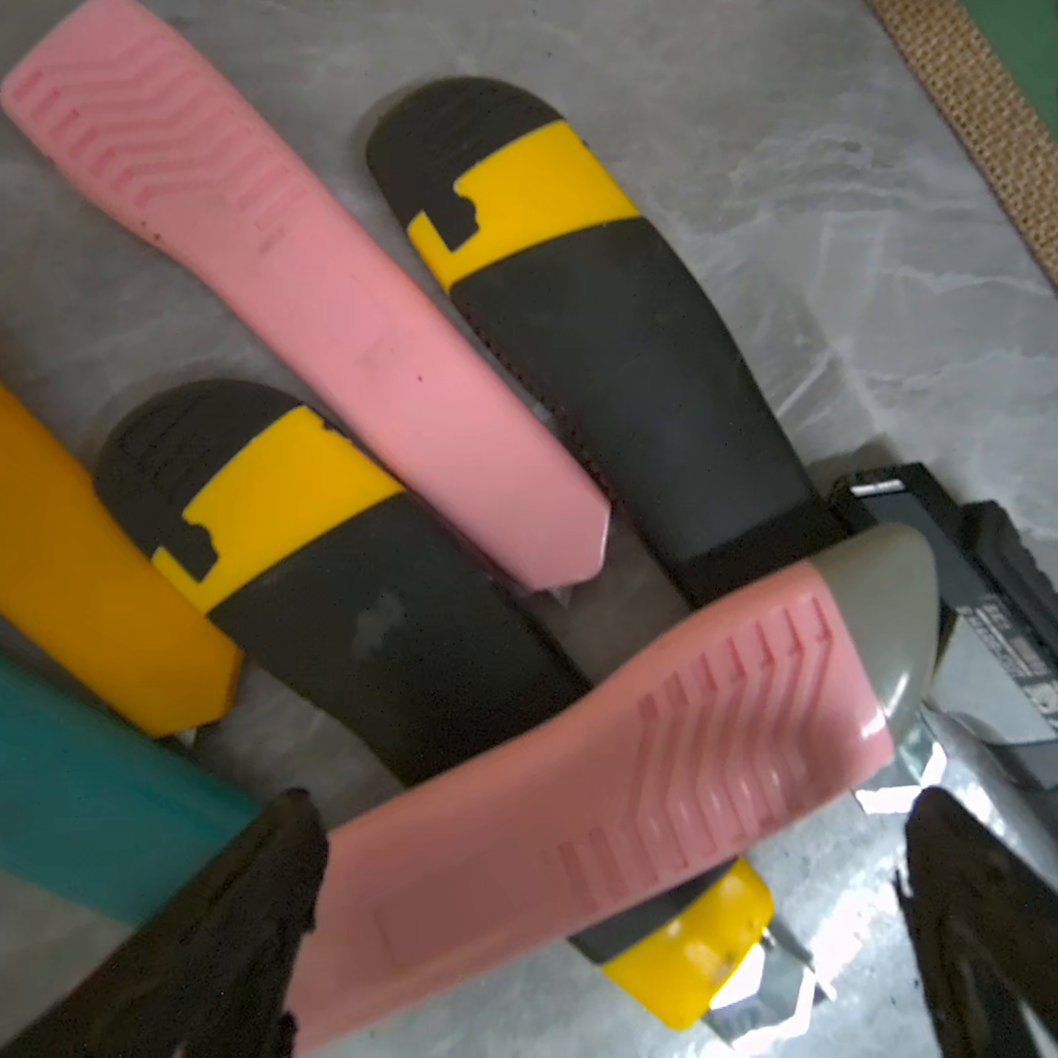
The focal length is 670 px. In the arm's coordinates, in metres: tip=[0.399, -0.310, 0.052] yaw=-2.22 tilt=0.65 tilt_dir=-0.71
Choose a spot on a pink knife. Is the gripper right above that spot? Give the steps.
Pink knife: at (643, 750)
Spot straight below the gripper: (608, 800)
Error right in the image ≈ 0.006 m
Error up in the image ≈ 0.007 m
Image right, in the arm's axes = (cos(yaw), sin(yaw)) = (cos(-2.22), sin(-2.22)) = (-0.605, -0.797)
Image up, in the arm's axes = (-sin(yaw), cos(yaw)) = (0.797, -0.605)
Move = error right · image right + error up · image up = 0.006 · (-0.605, -0.797) + 0.007 · (0.797, -0.605) = (0.002, -0.009) m
Goal = tip + move = (0.399, -0.310) + (0.002, -0.009) = (0.401, -0.319) m
Distance to move = √(0.002² + (-0.009)²) = 0.009 m
Lined up (within 0.02 m)? 0.009 < 0.02, so yes
